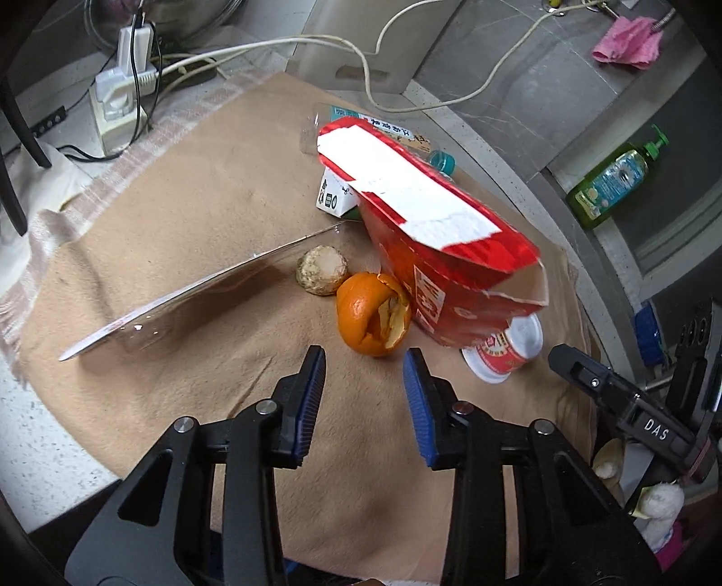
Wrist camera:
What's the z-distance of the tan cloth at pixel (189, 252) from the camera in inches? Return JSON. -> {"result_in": 6.4}
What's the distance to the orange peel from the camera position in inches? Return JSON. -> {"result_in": 6.1}
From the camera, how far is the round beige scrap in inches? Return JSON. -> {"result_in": 7.1}
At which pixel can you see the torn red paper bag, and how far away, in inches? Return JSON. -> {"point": [433, 234], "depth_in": 2.5}
